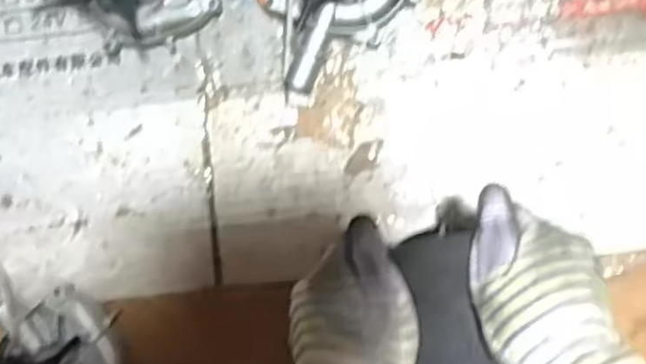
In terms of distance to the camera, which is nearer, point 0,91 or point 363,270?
point 363,270

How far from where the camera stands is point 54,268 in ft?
1.953

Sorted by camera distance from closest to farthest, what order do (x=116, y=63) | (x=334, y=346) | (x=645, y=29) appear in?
(x=334, y=346) < (x=645, y=29) < (x=116, y=63)

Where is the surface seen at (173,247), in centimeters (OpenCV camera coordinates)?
(-12.4, 5.3, 58.1)

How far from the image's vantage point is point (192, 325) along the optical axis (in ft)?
1.906

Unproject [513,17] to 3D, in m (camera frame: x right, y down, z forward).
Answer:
(0.156, -0.134, 0.527)

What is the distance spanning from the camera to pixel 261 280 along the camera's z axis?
1.886 feet

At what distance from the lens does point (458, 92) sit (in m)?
0.539

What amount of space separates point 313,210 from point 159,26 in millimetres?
193

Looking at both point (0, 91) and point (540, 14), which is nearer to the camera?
point (540, 14)

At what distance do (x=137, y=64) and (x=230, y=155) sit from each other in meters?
0.111

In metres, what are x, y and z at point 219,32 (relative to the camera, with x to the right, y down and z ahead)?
(-0.086, -0.127, 0.562)

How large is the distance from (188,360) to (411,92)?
288mm

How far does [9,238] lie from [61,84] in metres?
0.138

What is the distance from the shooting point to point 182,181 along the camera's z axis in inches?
22.65

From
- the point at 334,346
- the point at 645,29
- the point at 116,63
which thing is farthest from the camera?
the point at 116,63

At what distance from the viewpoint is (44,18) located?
58.0cm

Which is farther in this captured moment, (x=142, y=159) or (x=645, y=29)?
(x=142, y=159)

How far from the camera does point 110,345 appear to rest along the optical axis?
566 mm

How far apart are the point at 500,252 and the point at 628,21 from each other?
0.263 meters

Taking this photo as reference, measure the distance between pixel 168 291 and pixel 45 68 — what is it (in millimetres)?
217

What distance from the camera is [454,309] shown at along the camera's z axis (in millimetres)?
414

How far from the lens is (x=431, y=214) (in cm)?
54.9
